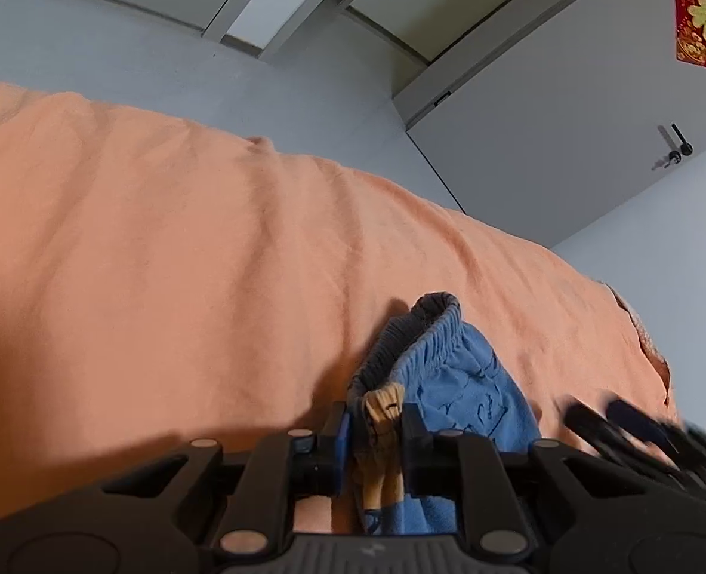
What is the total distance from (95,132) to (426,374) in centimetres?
16.5

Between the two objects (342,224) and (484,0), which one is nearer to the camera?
(342,224)

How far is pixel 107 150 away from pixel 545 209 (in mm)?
2027

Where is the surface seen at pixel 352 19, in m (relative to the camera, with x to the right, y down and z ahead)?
(-0.029, -1.940, 2.809)

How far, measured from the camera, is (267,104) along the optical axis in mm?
1429

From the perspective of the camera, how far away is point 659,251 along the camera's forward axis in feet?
5.290

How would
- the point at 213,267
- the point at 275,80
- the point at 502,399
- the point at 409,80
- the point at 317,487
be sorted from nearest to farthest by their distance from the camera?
the point at 317,487 → the point at 213,267 → the point at 502,399 → the point at 275,80 → the point at 409,80

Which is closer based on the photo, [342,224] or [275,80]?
[342,224]

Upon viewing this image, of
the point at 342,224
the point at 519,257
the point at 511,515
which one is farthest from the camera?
the point at 519,257

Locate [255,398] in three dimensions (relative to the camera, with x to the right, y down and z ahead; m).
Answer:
(-0.033, 0.037, 0.144)

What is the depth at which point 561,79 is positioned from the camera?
1685 mm

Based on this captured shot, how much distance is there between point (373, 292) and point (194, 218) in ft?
0.300

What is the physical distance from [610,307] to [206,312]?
629 mm

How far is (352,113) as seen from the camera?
1.865 m

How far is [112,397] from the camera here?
4.43 inches

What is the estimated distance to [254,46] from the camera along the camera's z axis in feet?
4.729

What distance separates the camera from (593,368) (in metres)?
0.407

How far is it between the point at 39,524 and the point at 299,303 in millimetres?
133

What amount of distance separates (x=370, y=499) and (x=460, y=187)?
2102mm

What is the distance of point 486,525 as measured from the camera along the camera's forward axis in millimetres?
62

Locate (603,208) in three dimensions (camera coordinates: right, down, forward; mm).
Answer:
(1123, -366, 1759)

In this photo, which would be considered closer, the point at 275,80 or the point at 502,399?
the point at 502,399

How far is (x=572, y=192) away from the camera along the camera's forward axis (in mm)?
1810
